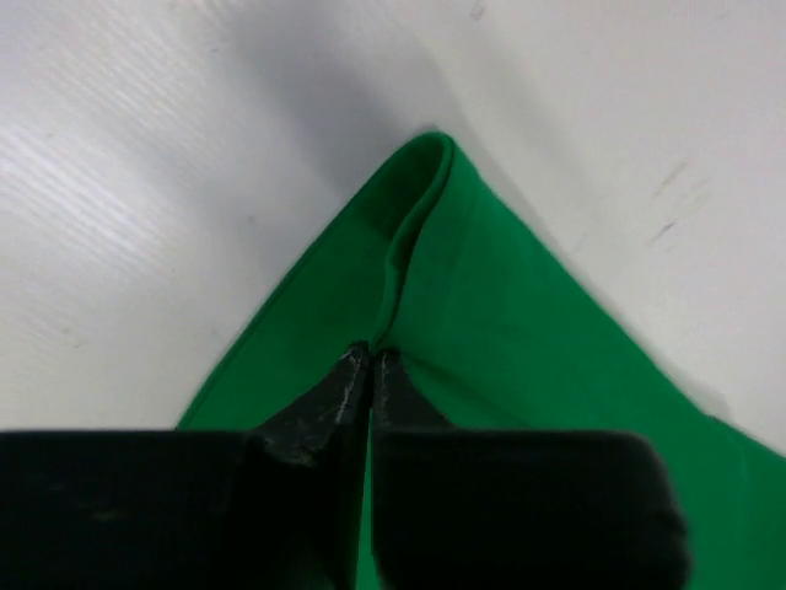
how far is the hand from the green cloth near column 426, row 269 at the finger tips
0.073 m
